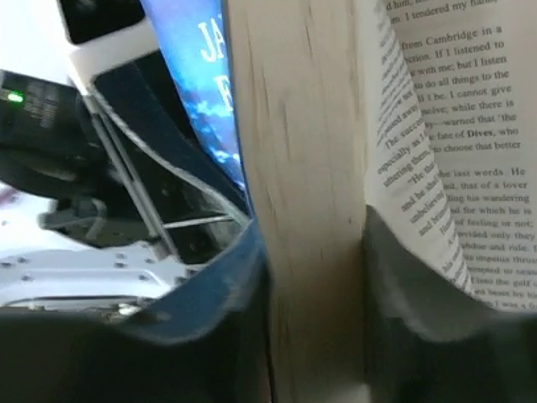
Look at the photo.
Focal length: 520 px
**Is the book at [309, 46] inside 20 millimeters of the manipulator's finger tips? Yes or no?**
No

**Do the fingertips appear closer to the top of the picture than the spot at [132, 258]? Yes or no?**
Yes

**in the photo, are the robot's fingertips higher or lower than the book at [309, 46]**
Lower

